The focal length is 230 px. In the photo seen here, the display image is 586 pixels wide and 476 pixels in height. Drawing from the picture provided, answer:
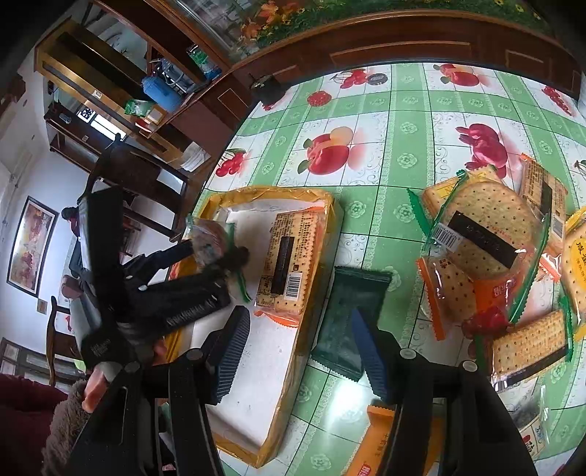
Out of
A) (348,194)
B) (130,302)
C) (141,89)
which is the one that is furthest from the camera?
(141,89)

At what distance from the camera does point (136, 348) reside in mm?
104

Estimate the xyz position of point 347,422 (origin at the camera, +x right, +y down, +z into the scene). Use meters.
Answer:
(0.042, 0.148, 0.152)

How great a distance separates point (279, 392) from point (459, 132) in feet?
1.132

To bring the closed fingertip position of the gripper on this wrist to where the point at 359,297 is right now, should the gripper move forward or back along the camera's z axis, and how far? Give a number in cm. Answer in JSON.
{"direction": "forward", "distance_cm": 5.5}

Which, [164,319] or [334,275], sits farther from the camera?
[334,275]

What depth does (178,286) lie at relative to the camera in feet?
0.471

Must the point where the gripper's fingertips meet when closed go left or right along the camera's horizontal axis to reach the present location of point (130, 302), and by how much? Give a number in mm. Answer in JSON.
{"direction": "left", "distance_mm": 102}

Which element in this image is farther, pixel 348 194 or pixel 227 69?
pixel 227 69

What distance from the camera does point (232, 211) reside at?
305 mm

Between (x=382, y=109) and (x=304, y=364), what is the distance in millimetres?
324

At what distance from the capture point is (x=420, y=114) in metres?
0.218

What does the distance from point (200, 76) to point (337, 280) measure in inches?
57.47

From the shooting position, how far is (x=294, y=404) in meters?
0.180

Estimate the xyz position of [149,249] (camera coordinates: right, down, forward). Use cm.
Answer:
(-166.3, -2.4, 210.7)

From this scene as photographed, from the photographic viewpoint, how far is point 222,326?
25.3 centimetres

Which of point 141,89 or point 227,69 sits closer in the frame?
point 227,69

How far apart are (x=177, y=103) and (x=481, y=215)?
165.8 centimetres

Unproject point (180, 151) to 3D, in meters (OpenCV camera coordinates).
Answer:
(-1.049, -0.889, 1.650)

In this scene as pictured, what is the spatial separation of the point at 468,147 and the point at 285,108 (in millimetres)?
322

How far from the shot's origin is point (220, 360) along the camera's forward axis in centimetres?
7.5

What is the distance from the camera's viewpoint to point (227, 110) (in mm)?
1101

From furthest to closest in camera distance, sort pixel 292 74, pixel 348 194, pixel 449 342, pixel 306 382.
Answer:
pixel 292 74, pixel 348 194, pixel 306 382, pixel 449 342

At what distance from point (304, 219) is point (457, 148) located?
0.625ft

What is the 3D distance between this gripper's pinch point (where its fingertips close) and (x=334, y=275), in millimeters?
79

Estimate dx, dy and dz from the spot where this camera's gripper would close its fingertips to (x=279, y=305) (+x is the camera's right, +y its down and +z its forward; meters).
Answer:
(-0.019, 0.012, 0.074)

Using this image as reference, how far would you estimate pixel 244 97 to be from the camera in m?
1.064
